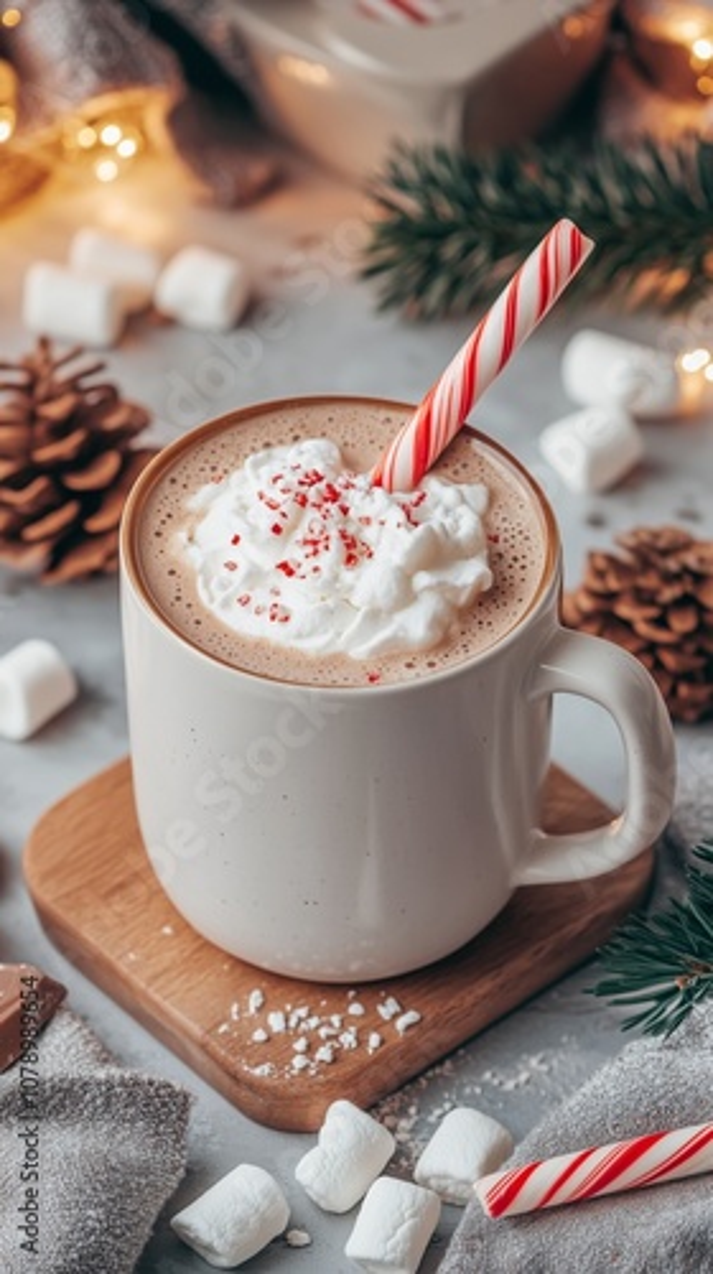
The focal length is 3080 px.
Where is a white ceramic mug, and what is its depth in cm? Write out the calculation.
Pixel: (373, 783)
Edges: (138, 793), (673, 778)
Span in pixels = sqrt((673 - 138)**2 + (793 - 778)**2) = 535 px
True span ~ 11.0 cm
Depth = focal length * true span / span in pixels = 3080 * 11.0 / 535 = 63.3 cm
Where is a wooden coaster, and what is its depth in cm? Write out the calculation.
Pixel: (317, 1015)
Edges: (57, 944), (576, 964)
Span in pixels = sqrt((576 - 57)**2 + (964 - 944)**2) = 519 px
True span ~ 11.3 cm
Depth = focal length * true span / span in pixels = 3080 * 11.3 / 519 = 67.1 cm
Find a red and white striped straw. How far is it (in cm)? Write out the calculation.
Pixel: (482, 357)
Edges: (385, 487), (579, 230)
Span in pixels = sqrt((579 - 385)**2 + (487 - 230)**2) = 322 px
True span ~ 6.6 cm
Depth = focal length * true span / span in pixels = 3080 * 6.6 / 322 = 63.1 cm
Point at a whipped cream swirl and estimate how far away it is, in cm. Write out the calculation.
Pixel: (334, 554)
Edges: (184, 536), (490, 572)
Span in pixels = sqrt((490 - 184)**2 + (572 - 536)**2) = 308 px
True span ~ 6.3 cm
Depth = focal length * true span / span in pixels = 3080 * 6.3 / 308 = 63.0 cm
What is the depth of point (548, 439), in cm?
82.5
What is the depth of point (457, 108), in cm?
88.5
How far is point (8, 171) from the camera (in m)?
0.920
